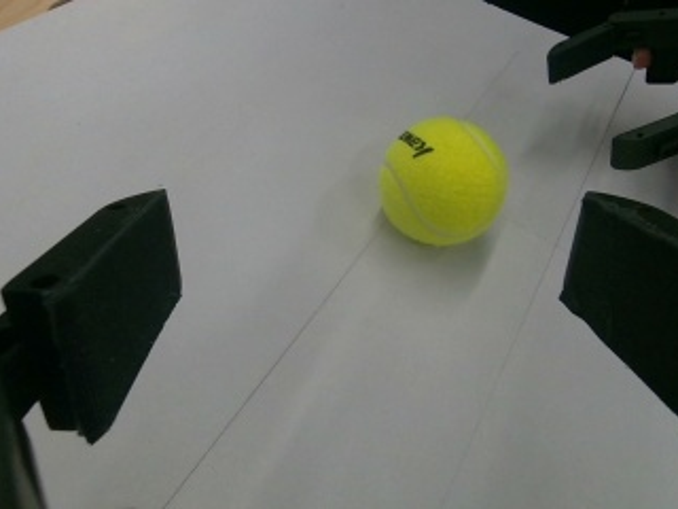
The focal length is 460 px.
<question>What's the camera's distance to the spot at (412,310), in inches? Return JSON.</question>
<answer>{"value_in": 9.3}</answer>
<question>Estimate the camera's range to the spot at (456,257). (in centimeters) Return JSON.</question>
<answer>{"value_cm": 26.1}</answer>
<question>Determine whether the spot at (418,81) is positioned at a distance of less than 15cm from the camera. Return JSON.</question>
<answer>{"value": false}</answer>
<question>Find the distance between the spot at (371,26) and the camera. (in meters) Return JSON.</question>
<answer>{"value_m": 0.393}</answer>
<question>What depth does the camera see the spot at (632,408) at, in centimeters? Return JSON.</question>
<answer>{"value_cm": 22.3}</answer>
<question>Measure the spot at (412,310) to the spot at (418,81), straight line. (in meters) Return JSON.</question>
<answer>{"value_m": 0.202}</answer>
